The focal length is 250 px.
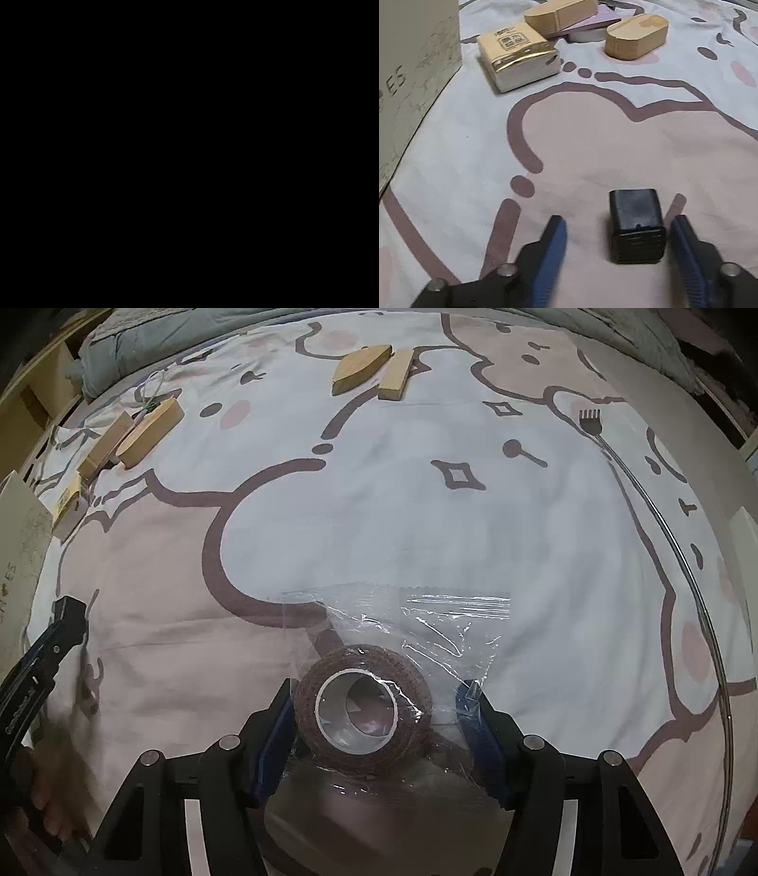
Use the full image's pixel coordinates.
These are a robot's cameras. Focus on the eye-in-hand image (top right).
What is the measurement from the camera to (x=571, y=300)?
0.099m

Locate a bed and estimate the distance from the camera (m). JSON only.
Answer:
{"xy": [700, 139], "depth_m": 0.156}

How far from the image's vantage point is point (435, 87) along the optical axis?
18.4 cm

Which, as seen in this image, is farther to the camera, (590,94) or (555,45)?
(555,45)

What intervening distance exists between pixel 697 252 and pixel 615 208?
0.136 feet

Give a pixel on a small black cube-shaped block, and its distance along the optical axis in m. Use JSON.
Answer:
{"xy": [637, 231], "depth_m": 0.102}

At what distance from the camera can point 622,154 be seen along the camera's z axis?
0.150 metres

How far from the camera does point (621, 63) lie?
0.705 ft

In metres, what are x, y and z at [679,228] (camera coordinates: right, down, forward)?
(0.048, 0.033, 0.100)

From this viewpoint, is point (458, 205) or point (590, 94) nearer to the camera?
point (458, 205)

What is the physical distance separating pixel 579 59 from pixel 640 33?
0.216 feet

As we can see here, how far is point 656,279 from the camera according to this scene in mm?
103

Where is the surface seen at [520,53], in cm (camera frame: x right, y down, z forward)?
(-4.0, -7.8, 18.5)

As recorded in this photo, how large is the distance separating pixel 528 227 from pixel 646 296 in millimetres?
66

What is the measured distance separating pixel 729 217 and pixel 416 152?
0.206 meters

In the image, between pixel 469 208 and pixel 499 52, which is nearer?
pixel 469 208

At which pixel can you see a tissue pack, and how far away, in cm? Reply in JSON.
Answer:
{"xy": [519, 55], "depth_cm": 18.3}

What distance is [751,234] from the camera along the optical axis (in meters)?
0.110

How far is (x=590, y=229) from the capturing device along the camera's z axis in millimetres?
121

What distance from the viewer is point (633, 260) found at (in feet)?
0.353
